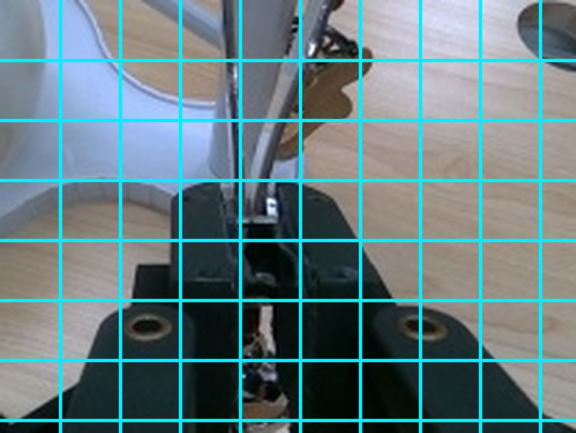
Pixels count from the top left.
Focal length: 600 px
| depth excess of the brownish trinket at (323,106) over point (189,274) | 140mm |
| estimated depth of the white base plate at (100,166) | 233mm |
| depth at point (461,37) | 318mm |
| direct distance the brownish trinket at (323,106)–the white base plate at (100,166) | 91mm |
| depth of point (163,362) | 65mm |
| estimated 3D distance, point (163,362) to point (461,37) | 293mm |
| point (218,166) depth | 233mm |
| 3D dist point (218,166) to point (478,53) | 159mm |
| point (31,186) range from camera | 222mm |
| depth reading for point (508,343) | 244mm |
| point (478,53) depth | 314mm |
